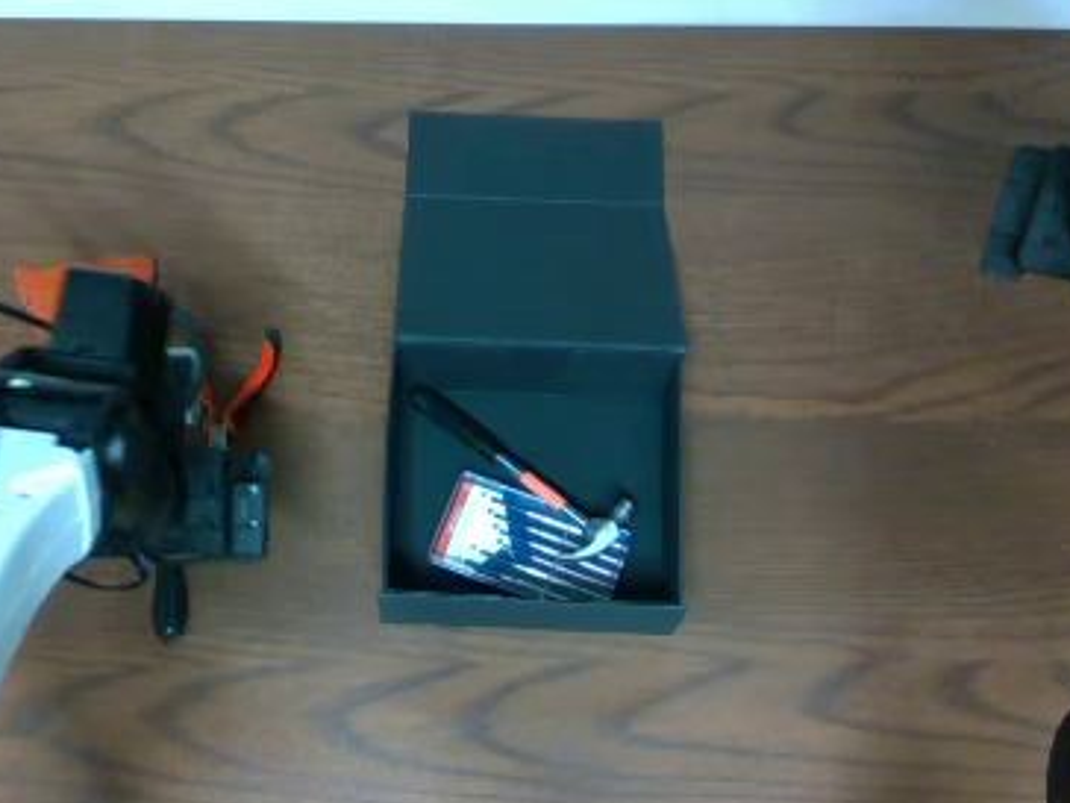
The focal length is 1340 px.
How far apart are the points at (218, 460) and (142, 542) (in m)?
0.065
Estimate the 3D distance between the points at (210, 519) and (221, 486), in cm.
2.0
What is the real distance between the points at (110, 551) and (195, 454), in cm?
7.4
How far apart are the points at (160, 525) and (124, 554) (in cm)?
4.0
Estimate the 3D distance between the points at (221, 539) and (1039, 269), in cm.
46.3
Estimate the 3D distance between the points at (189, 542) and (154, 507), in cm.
5.2
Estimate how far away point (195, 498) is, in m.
0.779
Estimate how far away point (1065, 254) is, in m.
0.683
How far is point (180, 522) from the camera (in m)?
0.777
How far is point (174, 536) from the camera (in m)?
0.775
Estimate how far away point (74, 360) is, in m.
0.668
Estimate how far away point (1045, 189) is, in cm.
68.8
